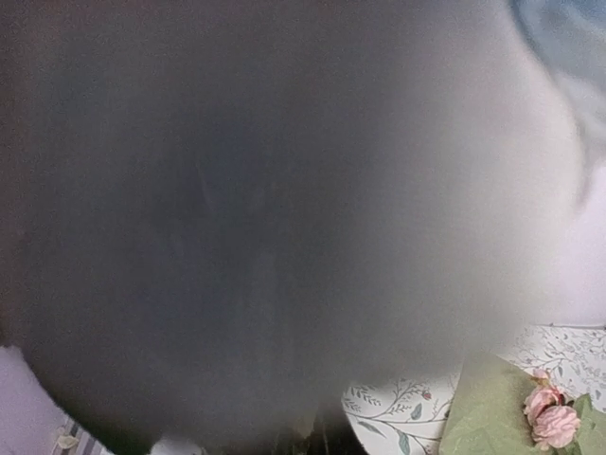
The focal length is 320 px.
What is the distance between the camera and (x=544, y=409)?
332 millimetres

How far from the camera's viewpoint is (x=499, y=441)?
32.1 centimetres

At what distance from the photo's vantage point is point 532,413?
0.342 m

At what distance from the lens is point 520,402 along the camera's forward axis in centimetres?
38.2

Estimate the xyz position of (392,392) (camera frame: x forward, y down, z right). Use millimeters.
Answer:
(385, 230, 125)

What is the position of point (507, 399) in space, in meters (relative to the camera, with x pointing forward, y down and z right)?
(0.386, 0.279, 0.327)

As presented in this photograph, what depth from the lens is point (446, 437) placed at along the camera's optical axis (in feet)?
1.054

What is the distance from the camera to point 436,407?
371 mm

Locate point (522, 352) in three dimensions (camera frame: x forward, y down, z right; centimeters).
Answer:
(48.2, 24.6, 42.4)

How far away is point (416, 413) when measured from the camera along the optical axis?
36.0 centimetres

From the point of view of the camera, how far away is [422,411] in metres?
0.363

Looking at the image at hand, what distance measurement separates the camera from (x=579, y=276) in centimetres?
50.9

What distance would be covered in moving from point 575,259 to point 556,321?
0.610 ft
